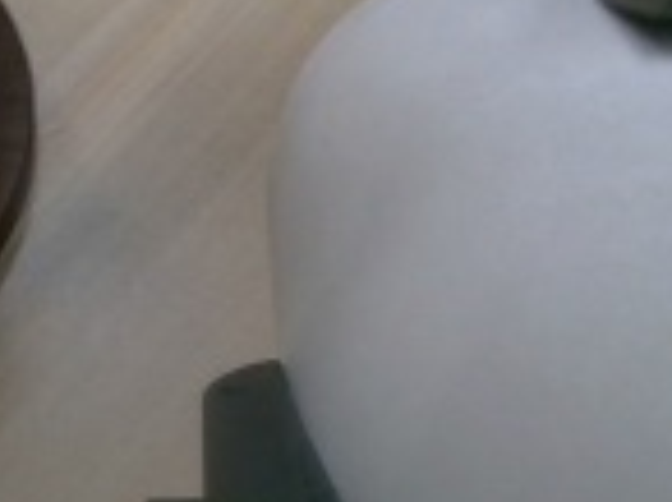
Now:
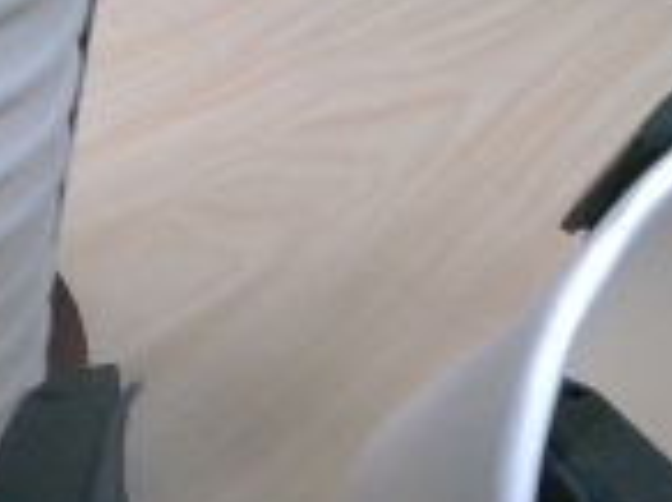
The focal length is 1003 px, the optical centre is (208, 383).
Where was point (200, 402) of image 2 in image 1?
[164, 107]
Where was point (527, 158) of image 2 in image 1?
out of view
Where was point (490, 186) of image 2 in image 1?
out of view
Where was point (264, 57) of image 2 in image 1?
out of view
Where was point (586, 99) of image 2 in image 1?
out of view
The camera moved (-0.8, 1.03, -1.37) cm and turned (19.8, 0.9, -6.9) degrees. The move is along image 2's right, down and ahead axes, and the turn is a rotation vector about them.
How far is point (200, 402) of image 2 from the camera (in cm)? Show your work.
Same point in image 1: (164, 107)
Lens distortion: small
Without the rotation = (164, 107) rotated by (-19.8, -0.9, 6.9) degrees = (162, 455)
Disparity in y = 455 - 402 = 53 px
Pixels from centre = 455 - 383 = 72 px
Depth = (focal length * move down - pixels from centre * move ahead) / disparity = (1003 * 1.03 - 72 * (-1.37)) / 53 = (1033.09 - (-98.64)) / 53 = 1131.73 / 53 = 21.4 cm
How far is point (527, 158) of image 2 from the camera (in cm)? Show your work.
Same point in image 1: out of view, so can't triangulate
Estimated depth: about 31.1 cm
